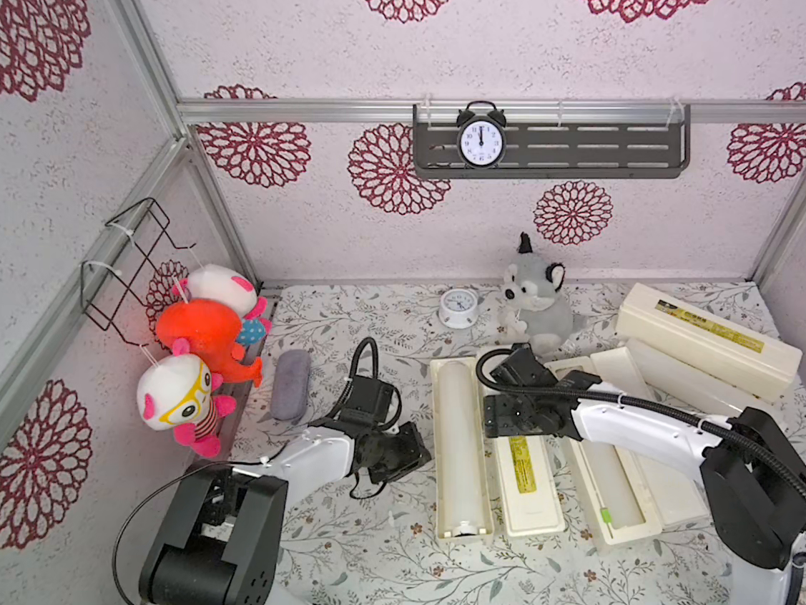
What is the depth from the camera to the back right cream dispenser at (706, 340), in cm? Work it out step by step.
Opposite edges: (696, 365), (716, 316)
Actual span ≈ 10.5 cm
Span in pixels = sqrt((716 - 696)^2 + (365 - 316)^2) = 53 px
Focal length ≈ 530 px
Distance = focal length * actual span / span in pixels = 530 * 10.5 / 53 = 105.0 cm
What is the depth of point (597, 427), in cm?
62.9
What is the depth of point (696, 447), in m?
0.518
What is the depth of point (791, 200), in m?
1.104
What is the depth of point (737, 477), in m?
0.480
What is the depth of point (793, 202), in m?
1.100
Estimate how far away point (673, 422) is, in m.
0.554
